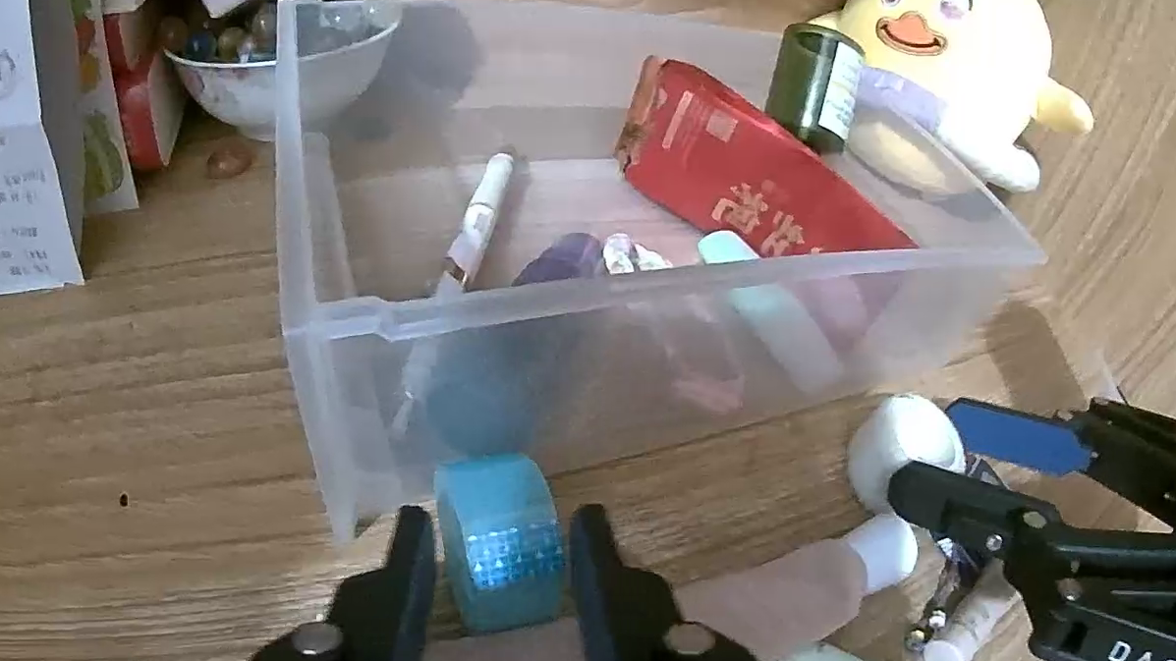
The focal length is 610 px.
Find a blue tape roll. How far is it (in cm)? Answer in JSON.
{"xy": [496, 507], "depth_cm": 11.4}
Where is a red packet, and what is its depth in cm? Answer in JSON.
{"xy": [709, 156], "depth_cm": 21.8}
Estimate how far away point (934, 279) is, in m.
0.14
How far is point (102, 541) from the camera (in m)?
0.13
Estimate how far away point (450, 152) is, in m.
0.24
